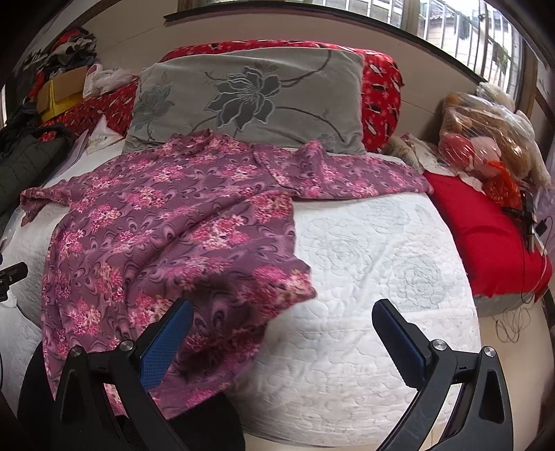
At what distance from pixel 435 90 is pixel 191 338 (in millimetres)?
1062

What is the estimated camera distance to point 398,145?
653mm

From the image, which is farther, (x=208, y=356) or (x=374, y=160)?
(x=374, y=160)

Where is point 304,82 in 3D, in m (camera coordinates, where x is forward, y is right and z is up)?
(0.370, 0.053, 0.329)

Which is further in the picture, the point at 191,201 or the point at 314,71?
the point at 314,71

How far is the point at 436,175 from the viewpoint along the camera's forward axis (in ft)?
1.608

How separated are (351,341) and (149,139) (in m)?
0.561

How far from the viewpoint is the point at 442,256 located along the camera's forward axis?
26.2 centimetres

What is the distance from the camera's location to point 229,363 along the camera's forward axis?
159 millimetres

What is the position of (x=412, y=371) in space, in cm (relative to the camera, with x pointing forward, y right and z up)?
(5.7, 5.1, -5.2)

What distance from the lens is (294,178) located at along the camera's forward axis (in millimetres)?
324

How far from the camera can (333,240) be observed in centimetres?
26.6

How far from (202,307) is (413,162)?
683 millimetres

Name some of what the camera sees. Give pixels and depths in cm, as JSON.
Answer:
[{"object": "red patterned cushion", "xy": [382, 90], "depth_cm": 43.1}, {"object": "grey flowered pillow", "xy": [250, 101], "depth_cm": 39.6}]

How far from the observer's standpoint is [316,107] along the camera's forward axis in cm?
39.6

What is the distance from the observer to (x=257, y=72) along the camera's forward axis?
0.369 meters

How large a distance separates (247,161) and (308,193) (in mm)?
130

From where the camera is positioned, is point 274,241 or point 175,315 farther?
point 274,241
